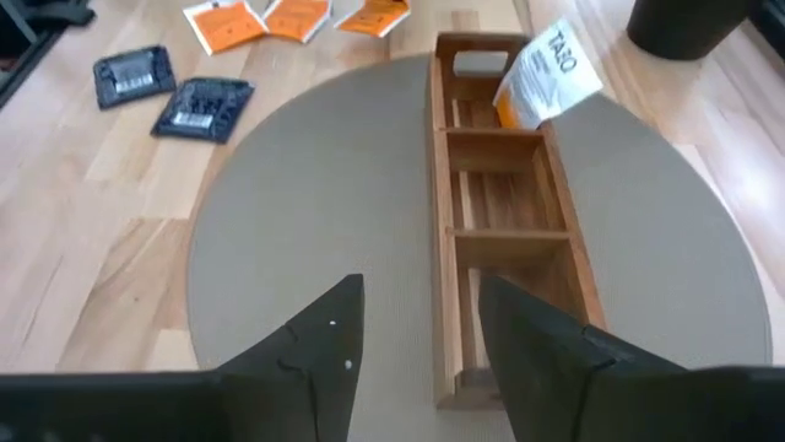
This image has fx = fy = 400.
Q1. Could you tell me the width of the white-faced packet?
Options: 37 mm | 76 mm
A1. 76 mm

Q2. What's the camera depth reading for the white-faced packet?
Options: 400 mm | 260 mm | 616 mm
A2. 260 mm

